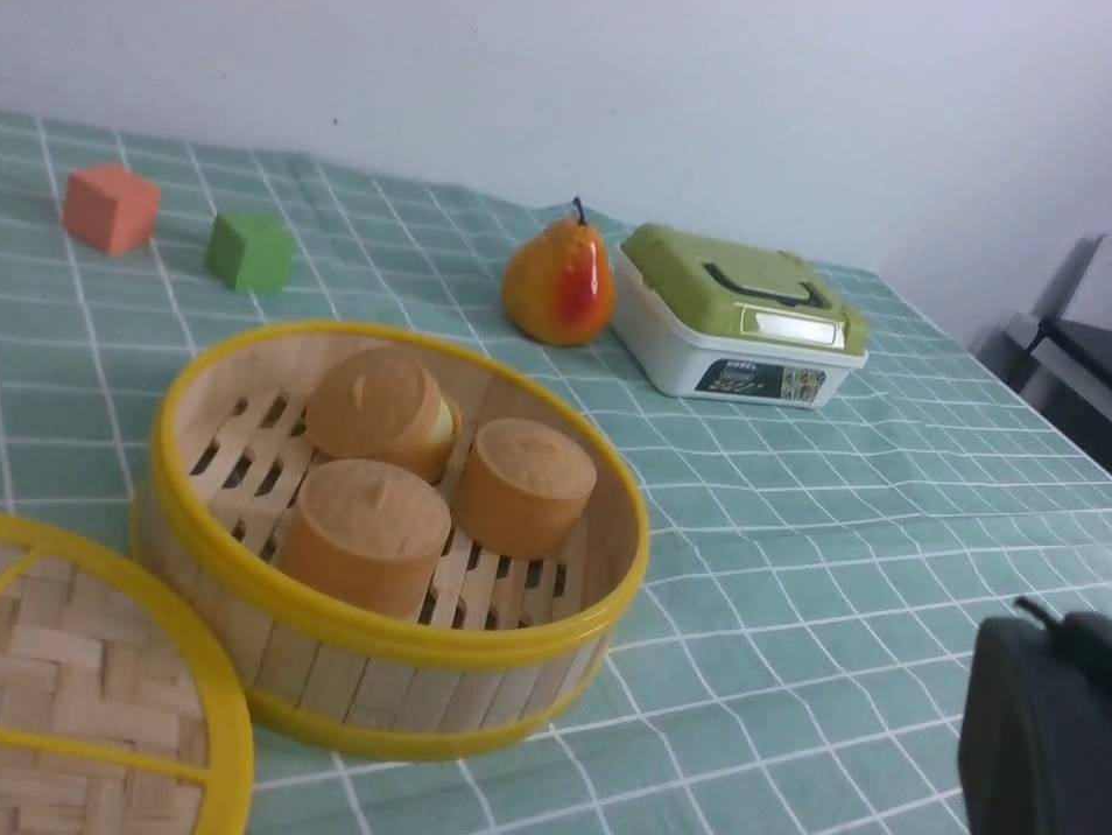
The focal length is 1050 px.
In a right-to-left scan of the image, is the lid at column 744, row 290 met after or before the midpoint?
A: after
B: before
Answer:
B
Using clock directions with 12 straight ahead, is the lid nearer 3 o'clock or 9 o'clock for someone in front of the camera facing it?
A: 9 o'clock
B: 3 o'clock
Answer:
A
